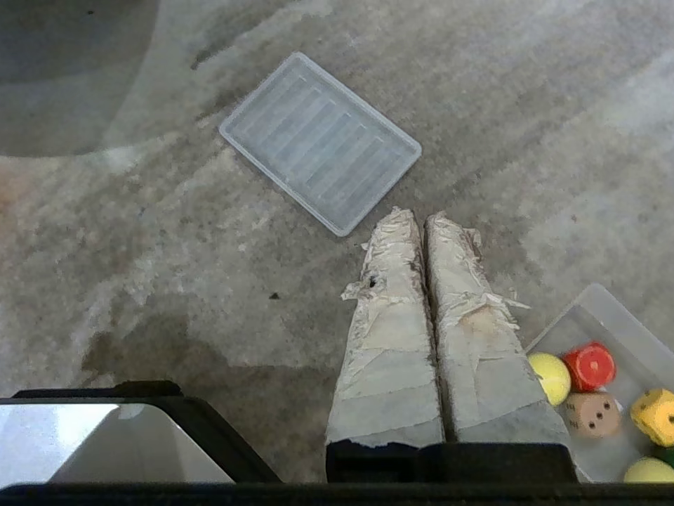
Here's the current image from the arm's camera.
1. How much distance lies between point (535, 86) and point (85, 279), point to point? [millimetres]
743 mm
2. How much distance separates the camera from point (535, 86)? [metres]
0.662 m
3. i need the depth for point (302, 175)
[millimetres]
687 mm
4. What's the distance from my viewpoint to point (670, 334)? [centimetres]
55.2 cm
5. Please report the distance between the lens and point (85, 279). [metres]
0.708 m
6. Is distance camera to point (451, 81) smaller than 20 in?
no
